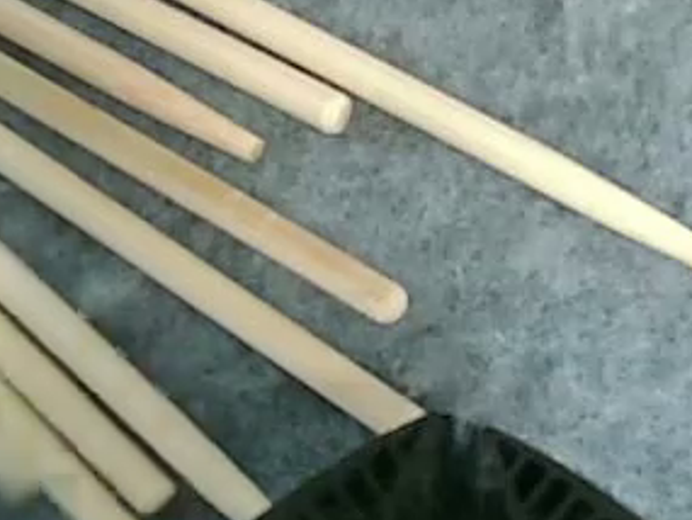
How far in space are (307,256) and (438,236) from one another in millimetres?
17

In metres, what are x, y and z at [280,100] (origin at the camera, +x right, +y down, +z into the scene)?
(-0.008, -0.021, 0.147)

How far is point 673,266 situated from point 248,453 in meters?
0.059

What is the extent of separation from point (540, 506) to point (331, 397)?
0.123 feet

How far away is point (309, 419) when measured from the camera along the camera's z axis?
0.142 m

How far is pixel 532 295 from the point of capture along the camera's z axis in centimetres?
13.8

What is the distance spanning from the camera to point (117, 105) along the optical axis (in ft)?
0.511

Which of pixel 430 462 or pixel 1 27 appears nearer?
pixel 430 462

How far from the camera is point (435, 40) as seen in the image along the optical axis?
14.6 cm

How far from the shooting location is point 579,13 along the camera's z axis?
0.141m

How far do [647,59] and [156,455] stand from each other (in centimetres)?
8.1

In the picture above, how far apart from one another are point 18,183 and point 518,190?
0.067 meters

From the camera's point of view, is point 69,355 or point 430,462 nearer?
point 430,462

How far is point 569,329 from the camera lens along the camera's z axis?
136 mm

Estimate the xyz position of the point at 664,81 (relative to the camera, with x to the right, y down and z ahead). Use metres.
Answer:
(0.041, -0.023, 0.137)

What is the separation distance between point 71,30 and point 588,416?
0.284 feet

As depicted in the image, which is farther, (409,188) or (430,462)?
(409,188)

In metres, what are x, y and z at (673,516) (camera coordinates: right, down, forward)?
(0.040, 0.031, 0.130)

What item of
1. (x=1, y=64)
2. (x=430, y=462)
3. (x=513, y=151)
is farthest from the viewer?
(x=1, y=64)

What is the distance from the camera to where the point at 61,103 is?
0.510ft

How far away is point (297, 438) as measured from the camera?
0.142 metres

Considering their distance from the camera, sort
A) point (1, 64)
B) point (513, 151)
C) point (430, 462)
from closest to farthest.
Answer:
point (430, 462)
point (513, 151)
point (1, 64)

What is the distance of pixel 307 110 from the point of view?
0.477 ft
